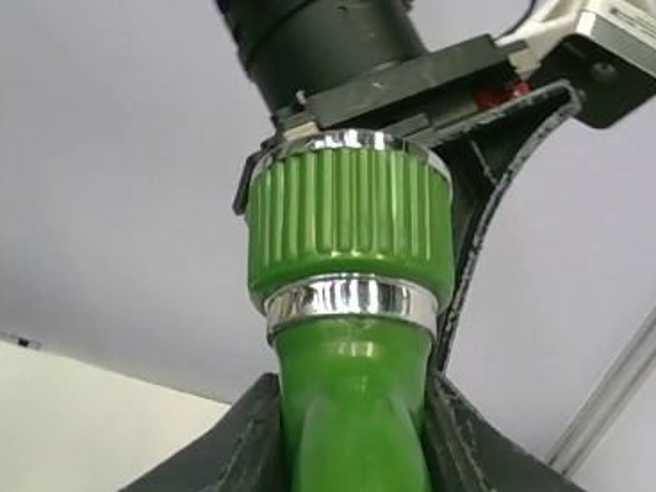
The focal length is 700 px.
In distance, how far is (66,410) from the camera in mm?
569

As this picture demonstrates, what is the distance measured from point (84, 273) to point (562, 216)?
0.480 meters

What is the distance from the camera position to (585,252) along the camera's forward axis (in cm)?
73.5

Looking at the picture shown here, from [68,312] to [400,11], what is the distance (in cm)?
56.1

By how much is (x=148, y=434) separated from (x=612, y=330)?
52.7 centimetres

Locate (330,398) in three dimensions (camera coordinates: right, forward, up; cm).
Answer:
(0.0, 10.7, -2.4)

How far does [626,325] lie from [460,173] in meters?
0.664

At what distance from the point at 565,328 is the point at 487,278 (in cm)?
12.5

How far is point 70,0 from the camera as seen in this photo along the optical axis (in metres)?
0.571

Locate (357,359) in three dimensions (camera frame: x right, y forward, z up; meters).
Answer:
(0.005, 0.110, -0.018)

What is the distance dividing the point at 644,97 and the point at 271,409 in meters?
0.193

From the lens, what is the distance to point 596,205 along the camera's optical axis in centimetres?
71.3

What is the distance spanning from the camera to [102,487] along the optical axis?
51.0 centimetres

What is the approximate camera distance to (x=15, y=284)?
0.673 metres

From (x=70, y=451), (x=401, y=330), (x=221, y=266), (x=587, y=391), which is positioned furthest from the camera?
(x=587, y=391)

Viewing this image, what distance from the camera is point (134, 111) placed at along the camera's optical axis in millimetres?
616

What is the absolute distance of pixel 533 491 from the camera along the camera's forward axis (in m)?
0.080

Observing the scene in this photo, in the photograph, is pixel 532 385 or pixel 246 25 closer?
pixel 246 25

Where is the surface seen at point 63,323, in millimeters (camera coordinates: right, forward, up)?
(-261, 696, -78)

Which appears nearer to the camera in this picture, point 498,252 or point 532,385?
point 498,252

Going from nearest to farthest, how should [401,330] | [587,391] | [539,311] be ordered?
[401,330] < [539,311] < [587,391]

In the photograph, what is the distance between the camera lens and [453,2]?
60.8 cm
